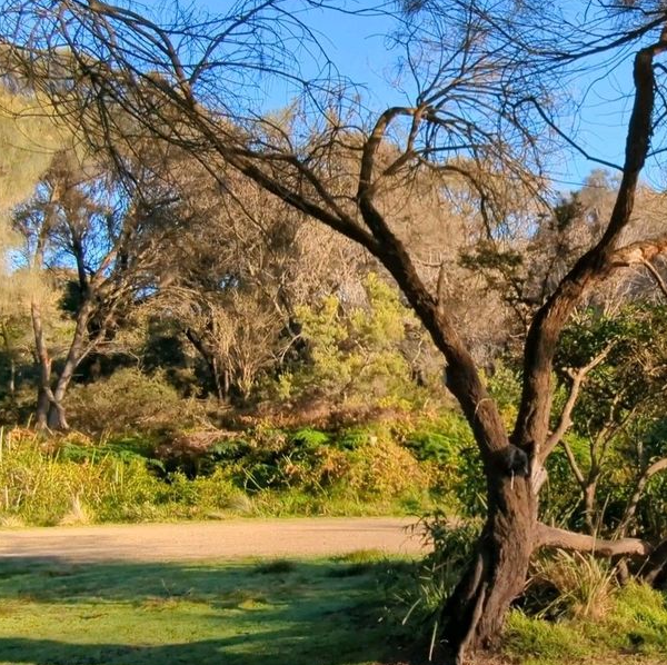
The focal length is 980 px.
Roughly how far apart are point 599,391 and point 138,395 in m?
24.8

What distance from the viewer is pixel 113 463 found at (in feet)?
76.8

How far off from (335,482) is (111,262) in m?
14.3

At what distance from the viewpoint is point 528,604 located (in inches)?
270

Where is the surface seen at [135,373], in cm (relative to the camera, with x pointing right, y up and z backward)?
(-668, -137, -3311)

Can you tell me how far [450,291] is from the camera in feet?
39.1

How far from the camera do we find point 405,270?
6672 millimetres

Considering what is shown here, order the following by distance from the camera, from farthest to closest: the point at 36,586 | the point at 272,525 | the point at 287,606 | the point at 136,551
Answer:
1. the point at 272,525
2. the point at 136,551
3. the point at 36,586
4. the point at 287,606

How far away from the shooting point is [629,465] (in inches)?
324

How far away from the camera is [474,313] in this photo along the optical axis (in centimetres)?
1763

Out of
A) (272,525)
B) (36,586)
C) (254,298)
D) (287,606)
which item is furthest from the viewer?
(254,298)

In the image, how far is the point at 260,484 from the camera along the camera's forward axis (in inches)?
889

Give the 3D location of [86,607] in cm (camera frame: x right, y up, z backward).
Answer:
(-226, -251, -896)

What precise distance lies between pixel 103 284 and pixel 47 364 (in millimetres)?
3579

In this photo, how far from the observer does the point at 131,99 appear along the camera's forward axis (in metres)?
6.33

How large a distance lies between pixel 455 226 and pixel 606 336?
325 cm

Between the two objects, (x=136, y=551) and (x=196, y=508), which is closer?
(x=136, y=551)

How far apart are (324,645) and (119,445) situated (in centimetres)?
2029

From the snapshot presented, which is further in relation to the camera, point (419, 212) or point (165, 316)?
point (165, 316)

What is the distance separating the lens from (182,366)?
36.9 m

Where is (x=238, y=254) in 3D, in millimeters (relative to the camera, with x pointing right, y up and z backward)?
(-2548, 2101, -26403)

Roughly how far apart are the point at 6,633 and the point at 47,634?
383mm
